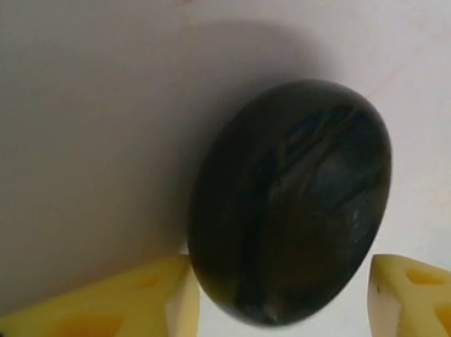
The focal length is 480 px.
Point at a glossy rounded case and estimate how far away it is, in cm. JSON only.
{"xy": [290, 202], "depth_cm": 7.7}
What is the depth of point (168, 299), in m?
0.071
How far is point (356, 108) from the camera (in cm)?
8.8
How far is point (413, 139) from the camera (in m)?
0.140
